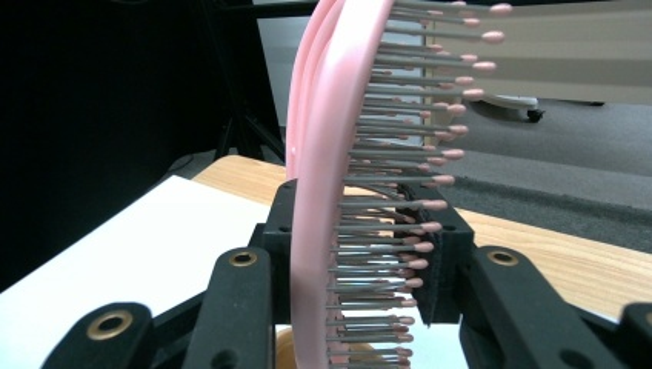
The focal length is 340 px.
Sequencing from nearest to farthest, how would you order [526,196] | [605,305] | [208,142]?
[605,305] → [526,196] → [208,142]

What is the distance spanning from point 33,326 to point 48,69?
1.034 m

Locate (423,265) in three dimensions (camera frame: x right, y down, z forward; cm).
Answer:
(2.4, 2.0, 8.1)

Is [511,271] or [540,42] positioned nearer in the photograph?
[511,271]

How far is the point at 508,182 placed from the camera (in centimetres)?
134.7

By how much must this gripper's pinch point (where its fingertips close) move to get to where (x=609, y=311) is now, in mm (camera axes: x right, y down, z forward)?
(208, 91, 141)

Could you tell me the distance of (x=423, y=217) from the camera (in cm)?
8.4

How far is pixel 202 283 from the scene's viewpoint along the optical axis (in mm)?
309

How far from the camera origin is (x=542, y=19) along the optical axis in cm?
101.0

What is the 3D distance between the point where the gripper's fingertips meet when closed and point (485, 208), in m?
1.293

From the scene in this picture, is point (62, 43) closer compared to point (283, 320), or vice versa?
point (283, 320)

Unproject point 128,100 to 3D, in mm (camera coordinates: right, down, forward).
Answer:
(-741, -315, 1252)

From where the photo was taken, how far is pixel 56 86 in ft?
3.414

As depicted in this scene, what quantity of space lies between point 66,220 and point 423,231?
1461 millimetres

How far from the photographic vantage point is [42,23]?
0.968 metres

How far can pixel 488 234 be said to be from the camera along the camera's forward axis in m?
0.328

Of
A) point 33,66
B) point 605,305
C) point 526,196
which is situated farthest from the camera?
point 526,196

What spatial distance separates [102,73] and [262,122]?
0.605 m

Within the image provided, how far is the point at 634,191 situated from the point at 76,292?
164.0 cm

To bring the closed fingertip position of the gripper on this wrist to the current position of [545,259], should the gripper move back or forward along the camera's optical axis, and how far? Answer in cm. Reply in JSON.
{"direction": "forward", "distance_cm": 18.5}

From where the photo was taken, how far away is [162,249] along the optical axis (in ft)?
1.160

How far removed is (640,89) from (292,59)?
48.29 inches

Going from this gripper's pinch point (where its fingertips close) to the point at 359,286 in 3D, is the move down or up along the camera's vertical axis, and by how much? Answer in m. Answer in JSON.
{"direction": "down", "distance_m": 0.019}

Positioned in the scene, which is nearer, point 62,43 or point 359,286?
point 359,286

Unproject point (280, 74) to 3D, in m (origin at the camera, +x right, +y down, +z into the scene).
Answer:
(-0.211, -0.520, 1.583)

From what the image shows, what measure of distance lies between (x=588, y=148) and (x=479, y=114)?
0.525 metres

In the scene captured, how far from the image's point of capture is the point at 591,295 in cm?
26.5
